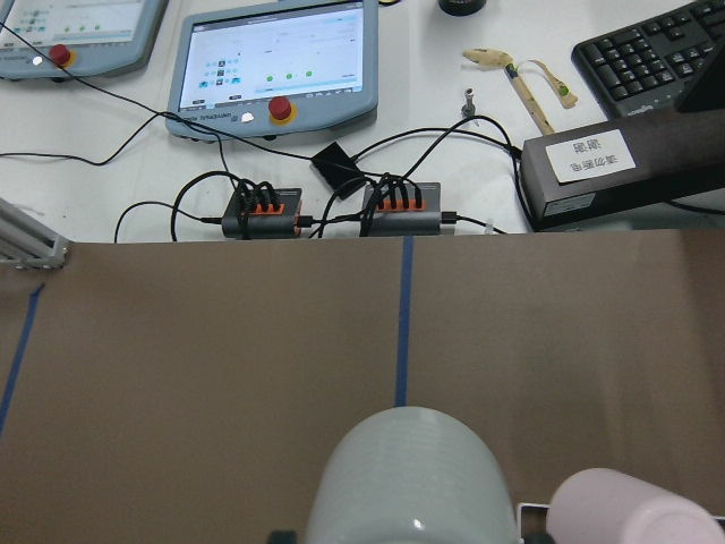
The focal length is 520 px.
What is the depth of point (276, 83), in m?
0.72
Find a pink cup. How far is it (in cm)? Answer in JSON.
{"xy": [640, 507], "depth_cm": 26.8}
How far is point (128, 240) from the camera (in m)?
0.69
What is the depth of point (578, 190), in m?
0.55
